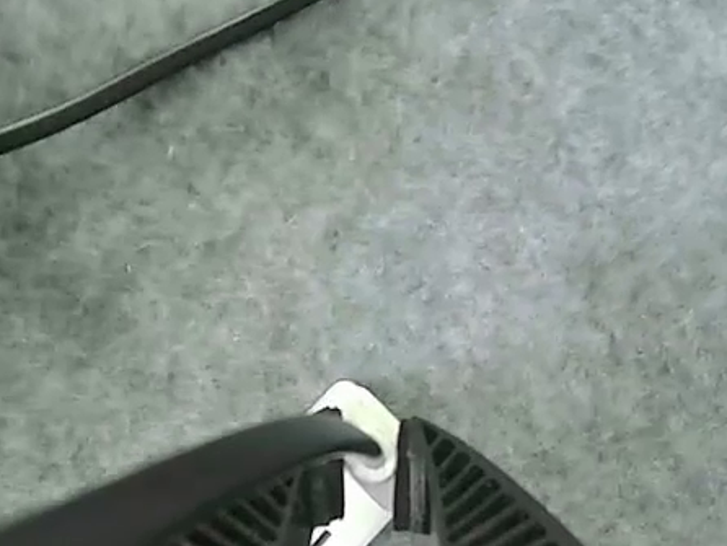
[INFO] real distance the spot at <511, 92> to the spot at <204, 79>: 8.6 centimeters.
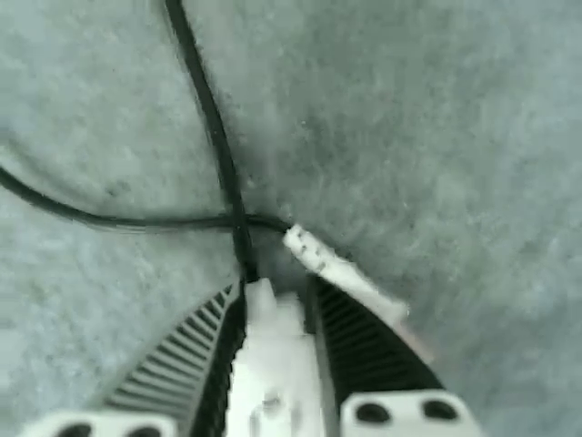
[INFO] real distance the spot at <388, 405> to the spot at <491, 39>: 8.9 centimeters.
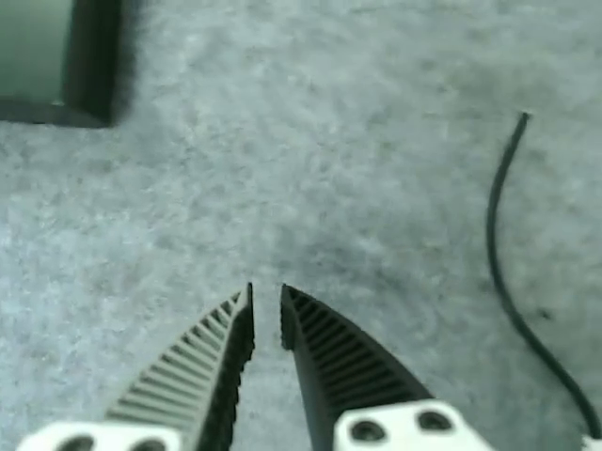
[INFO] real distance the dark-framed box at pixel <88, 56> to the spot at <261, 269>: 9.0 centimeters.
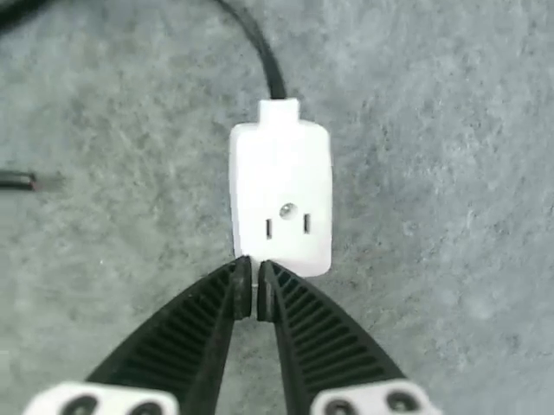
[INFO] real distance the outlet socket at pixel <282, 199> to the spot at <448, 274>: 11.4 centimeters.
